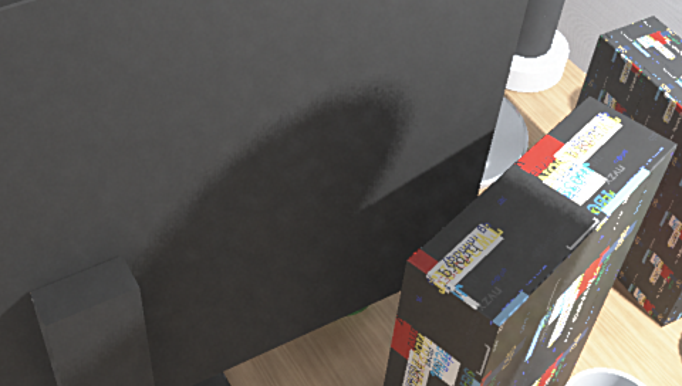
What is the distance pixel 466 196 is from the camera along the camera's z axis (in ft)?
2.342

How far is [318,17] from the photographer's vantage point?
1.650 ft

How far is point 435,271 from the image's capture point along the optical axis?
21.24 inches

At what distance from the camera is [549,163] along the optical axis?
0.598 metres

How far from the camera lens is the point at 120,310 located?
21.28 inches

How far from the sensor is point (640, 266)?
87.9 cm

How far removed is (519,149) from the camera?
3.158 feet

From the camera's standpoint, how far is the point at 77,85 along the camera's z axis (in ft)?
1.465

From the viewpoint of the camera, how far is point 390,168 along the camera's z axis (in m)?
0.636
